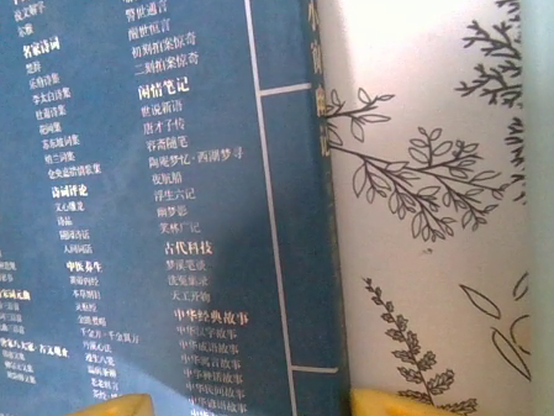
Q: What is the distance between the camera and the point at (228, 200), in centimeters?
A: 8.9 cm
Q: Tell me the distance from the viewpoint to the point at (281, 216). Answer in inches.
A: 3.4 in
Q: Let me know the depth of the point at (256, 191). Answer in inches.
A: 3.4 in
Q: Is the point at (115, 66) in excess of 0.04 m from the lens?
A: Yes
